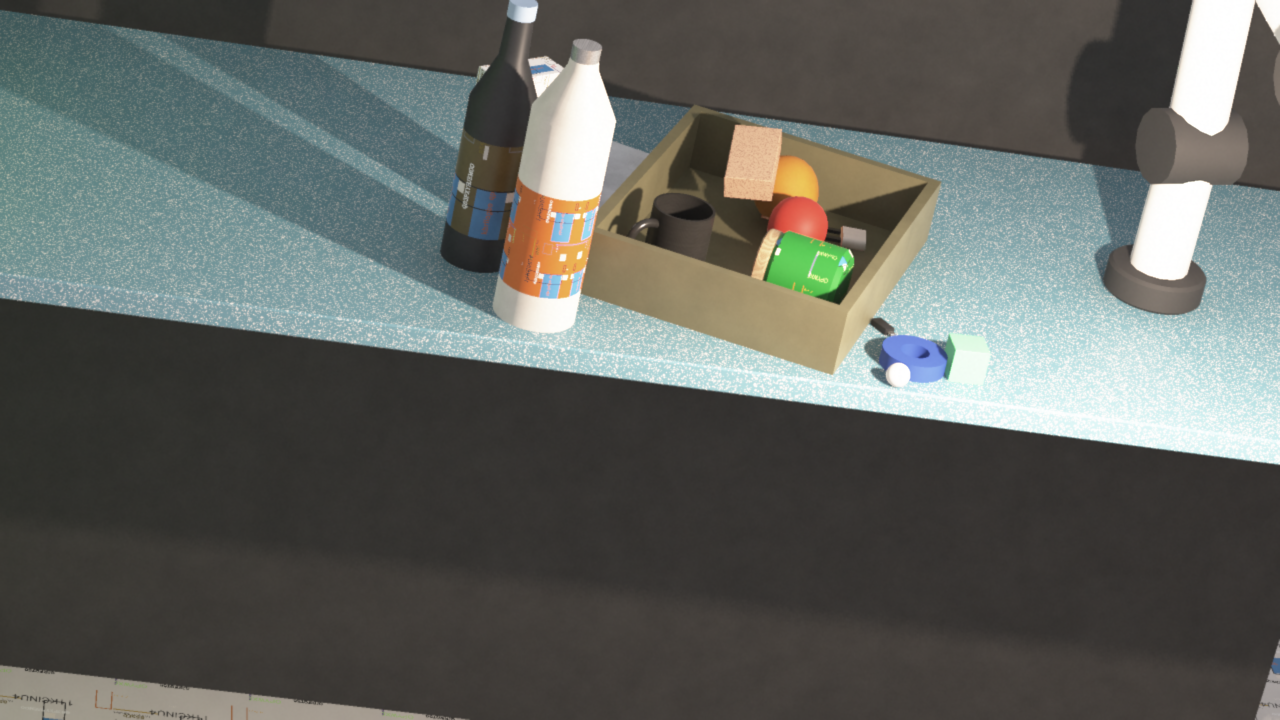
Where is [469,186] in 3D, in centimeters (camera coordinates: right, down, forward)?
(-18.1, -18.4, 429.8)

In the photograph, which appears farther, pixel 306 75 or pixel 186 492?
pixel 186 492

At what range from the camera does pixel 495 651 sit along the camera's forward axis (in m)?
5.258

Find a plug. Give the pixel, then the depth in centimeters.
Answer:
[883,326], 439.2 centimeters

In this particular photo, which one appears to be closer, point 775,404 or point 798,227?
point 798,227

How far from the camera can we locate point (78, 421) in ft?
16.562

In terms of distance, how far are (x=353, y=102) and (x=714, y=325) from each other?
1.981ft

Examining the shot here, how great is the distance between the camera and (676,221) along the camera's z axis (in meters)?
4.349

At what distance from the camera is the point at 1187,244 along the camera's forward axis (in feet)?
14.972

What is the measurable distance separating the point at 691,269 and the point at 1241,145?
67.1 centimetres

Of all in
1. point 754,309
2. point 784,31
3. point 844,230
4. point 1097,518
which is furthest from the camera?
point 1097,518

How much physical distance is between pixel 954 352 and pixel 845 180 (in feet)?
1.250

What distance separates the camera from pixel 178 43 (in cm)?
471.7

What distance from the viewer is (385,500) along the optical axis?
16.857 feet

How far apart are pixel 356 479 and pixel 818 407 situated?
23.25 inches

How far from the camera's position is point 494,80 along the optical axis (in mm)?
4255

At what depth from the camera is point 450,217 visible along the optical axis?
4331 mm

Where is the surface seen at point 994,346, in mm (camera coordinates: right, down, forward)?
(386, -15, 4420)
